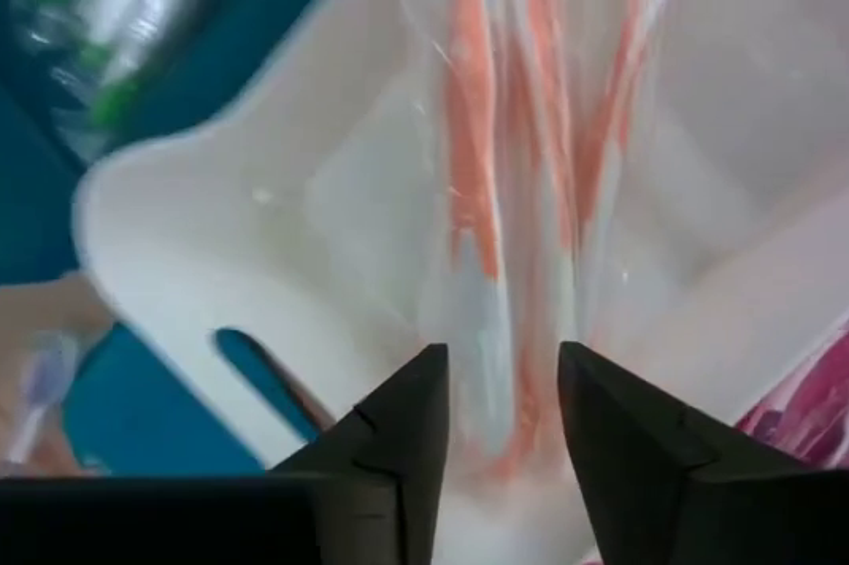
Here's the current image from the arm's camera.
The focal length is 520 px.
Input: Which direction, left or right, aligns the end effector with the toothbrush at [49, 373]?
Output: left
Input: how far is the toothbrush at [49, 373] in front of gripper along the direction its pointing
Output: 3.5 inches
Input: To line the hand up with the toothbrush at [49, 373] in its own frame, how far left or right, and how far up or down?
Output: left by 7.2 inches; down by 2.1 inches
